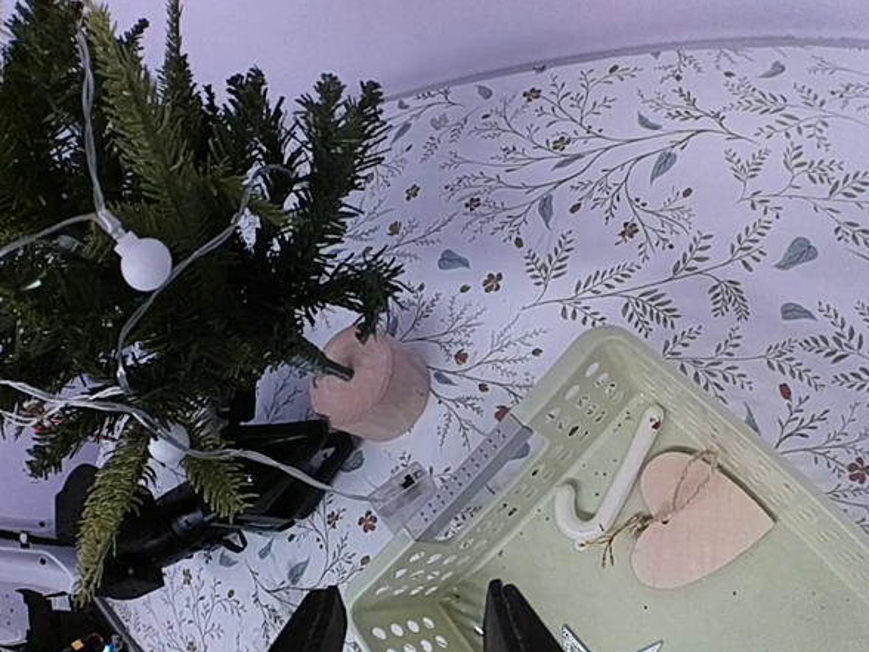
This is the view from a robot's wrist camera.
Q1. Pulling the pale green basket near column 772, row 633 toward the side edge of the photo it's closest to: left or right?
A1. Right.

Q2. To centre the wooden heart in view, should the wrist camera pan right or left?
A2. Right.

Q3. Would someone who claims the pale green basket near column 772, row 633 lies right of the image centre be mistaken?
A3. No.

